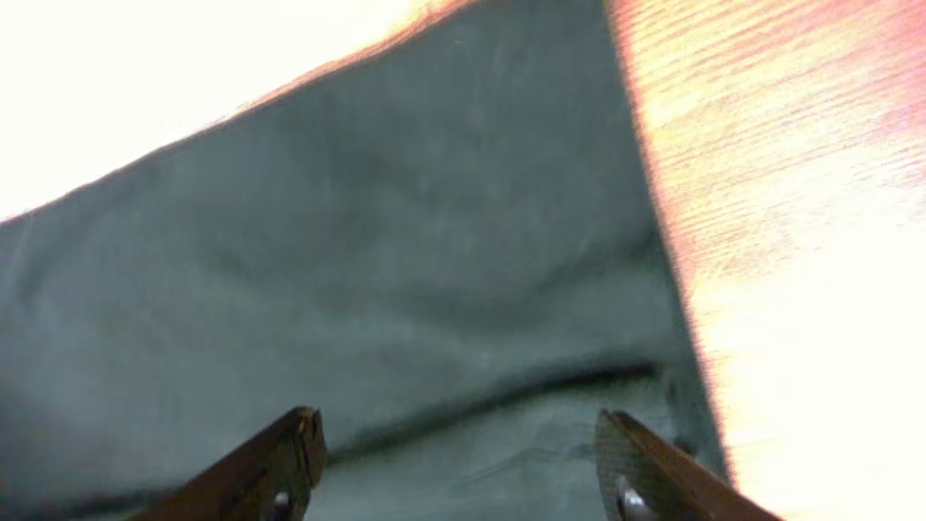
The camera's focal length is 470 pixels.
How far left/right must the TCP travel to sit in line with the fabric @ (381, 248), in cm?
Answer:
left: 3.4
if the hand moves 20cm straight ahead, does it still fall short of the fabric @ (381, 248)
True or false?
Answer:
false
